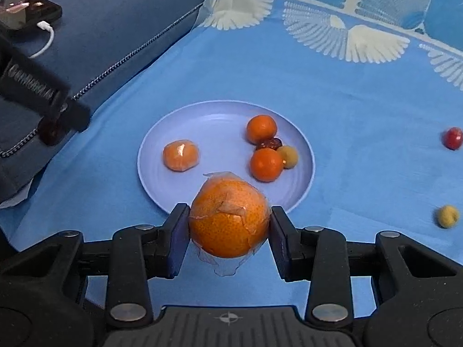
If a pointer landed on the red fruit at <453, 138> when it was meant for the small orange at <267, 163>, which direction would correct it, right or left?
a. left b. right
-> a
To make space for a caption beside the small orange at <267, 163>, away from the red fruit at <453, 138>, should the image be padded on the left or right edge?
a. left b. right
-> a
